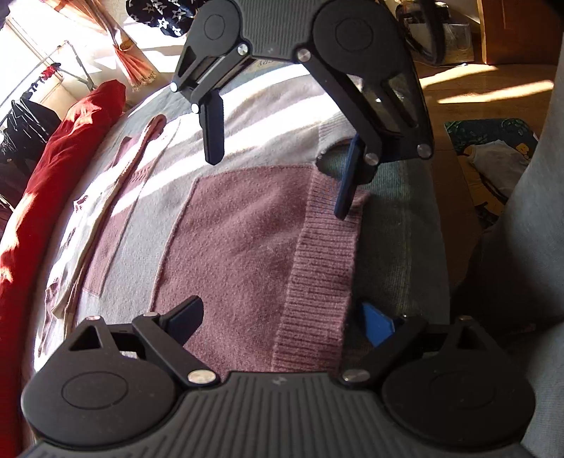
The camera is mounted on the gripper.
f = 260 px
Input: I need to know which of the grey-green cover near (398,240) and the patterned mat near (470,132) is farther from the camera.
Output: My answer is the patterned mat.
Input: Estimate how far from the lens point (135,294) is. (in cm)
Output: The depth is 21.9 cm.
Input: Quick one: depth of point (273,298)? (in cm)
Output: The camera is 15.9 cm from point (273,298).
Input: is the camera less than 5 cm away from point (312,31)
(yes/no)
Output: No
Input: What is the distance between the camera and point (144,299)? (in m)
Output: 0.210 m, roughly.
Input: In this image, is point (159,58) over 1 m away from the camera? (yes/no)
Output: Yes
